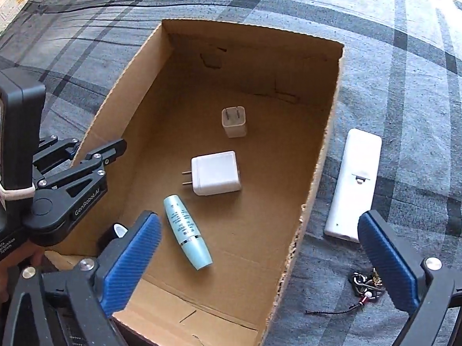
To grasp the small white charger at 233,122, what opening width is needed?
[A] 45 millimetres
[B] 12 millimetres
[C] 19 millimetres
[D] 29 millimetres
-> D
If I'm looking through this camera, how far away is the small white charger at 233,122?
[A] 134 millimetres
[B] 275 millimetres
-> B
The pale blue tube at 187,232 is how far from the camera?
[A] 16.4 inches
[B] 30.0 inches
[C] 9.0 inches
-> C
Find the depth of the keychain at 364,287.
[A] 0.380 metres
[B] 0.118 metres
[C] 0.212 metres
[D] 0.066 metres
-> C
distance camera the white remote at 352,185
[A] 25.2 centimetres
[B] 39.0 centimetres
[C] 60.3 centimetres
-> A
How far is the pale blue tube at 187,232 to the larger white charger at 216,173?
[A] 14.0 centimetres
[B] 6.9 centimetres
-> B
